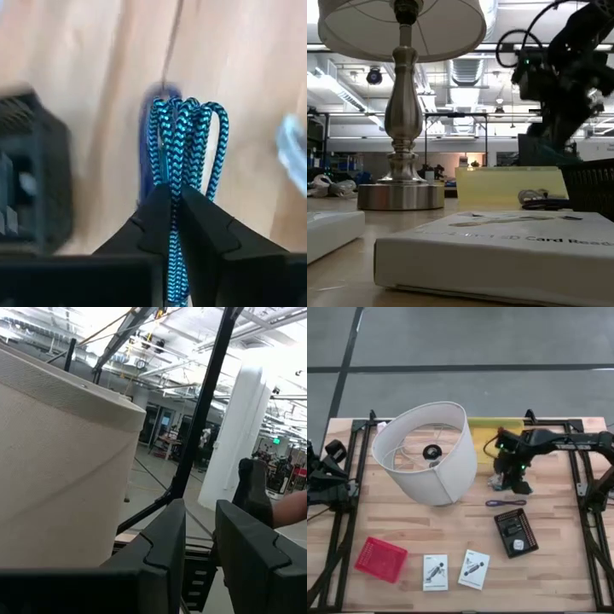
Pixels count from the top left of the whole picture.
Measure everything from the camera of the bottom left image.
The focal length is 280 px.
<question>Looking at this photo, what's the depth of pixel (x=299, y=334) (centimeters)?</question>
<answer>319.4 cm</answer>
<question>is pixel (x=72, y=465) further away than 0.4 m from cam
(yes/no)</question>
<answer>No</answer>
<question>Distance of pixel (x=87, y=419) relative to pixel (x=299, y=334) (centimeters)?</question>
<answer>383.3 cm</answer>
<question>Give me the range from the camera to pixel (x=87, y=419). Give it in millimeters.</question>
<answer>162 mm</answer>
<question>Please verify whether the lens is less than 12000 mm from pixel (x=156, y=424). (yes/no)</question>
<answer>Yes</answer>
